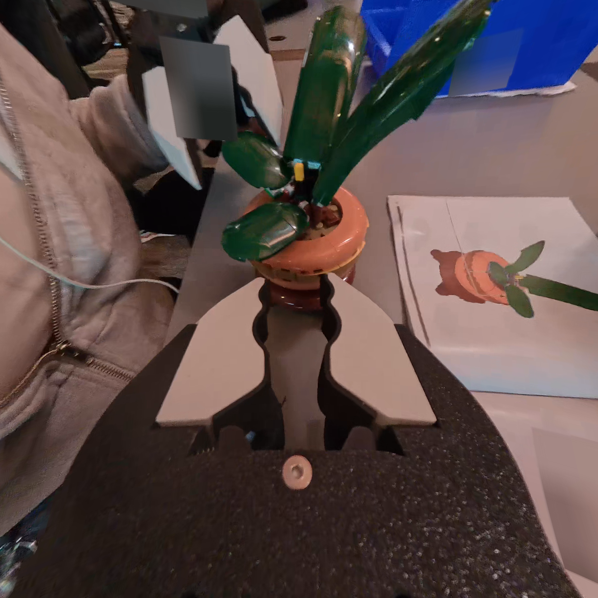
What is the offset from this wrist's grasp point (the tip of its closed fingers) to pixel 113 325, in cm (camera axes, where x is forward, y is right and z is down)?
(8.6, -16.8, 3.4)

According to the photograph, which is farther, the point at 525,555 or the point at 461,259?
the point at 461,259

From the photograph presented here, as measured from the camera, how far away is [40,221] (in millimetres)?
170

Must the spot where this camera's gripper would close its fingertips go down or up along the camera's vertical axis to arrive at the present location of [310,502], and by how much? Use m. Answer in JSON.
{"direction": "down", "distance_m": 0.047}

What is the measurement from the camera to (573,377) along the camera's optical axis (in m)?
0.162

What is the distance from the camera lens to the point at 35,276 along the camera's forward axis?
6.92 inches

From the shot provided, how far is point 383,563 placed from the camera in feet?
0.128

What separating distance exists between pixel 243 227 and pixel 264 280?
3.1 cm

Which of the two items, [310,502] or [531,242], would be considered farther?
[531,242]

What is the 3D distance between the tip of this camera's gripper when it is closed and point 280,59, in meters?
0.585

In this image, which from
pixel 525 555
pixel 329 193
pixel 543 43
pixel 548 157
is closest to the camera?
pixel 525 555

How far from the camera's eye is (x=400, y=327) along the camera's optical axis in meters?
0.092

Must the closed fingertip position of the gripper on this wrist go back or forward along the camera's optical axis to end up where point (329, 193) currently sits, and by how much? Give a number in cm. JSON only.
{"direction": "back", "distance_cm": 1.8}

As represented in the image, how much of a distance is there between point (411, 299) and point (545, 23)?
1.365ft

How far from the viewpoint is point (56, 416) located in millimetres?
186

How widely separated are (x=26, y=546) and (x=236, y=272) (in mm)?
277

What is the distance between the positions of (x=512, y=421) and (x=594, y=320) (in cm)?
10.6

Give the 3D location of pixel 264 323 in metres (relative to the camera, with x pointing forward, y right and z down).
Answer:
(0.103, -0.014, 0.010)

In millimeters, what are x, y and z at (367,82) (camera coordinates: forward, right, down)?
(421, 114, -364)

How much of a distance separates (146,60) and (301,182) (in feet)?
0.497

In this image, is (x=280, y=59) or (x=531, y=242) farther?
(x=280, y=59)

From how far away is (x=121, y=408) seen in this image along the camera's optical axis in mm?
64

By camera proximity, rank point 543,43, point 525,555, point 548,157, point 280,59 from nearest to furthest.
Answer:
point 525,555
point 548,157
point 543,43
point 280,59

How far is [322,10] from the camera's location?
63.8 centimetres

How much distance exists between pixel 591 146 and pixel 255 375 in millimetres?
472

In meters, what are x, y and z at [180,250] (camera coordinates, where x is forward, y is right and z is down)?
(1.220, -0.576, -0.237)

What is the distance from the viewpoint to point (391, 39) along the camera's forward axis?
0.451 metres
